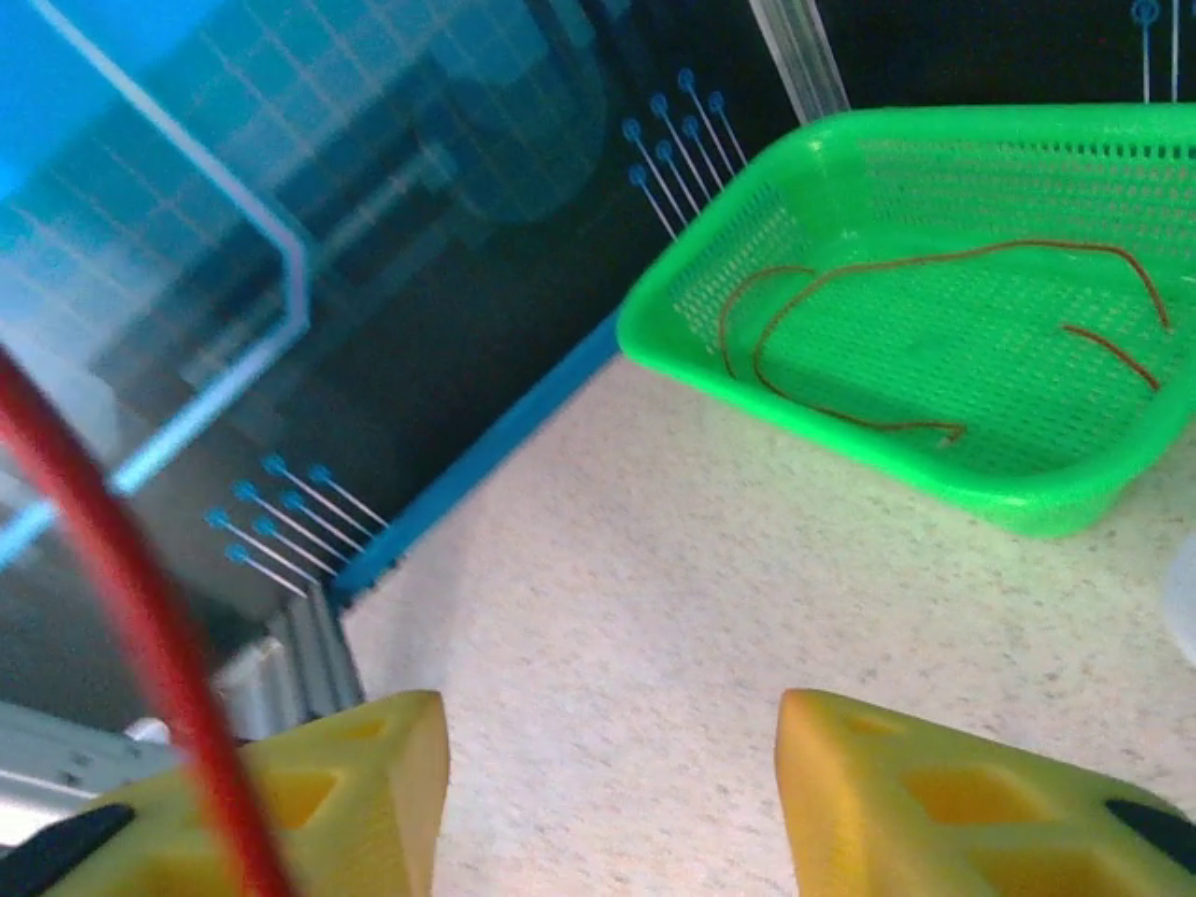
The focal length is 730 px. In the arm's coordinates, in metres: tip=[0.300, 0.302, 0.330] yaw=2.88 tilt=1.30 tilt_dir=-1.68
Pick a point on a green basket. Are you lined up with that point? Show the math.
Green basket: at (1019, 483)
Going straight down, the gripper lands: below the picture
Gap right in the picture ≈ 0.086 m
Gap up in the picture ≈ 0.176 m
Picture right, in the arm's axes = (cos(yaw), sin(yaw)) = (cos(2.88), sin(2.88)) = (-0.966, 0.259)
Picture up, in the arm's axes = (-sin(yaw), cos(yaw)) = (-0.259, -0.966)
Move = gap right × picture right + gap up × picture up = 0.086 × (-0.966, 0.259) + 0.176 × (-0.259, -0.966) = (-0.129, -0.148) m
New position = tip + move = (0.300, 0.302) + (-0.129, -0.148) = (0.171, 0.154) m
Length of the move = √((-0.129)² + (-0.148)²) = 0.196 m
Lined up (within 0.02 m)? 0.196 ≥ 0.02, so no
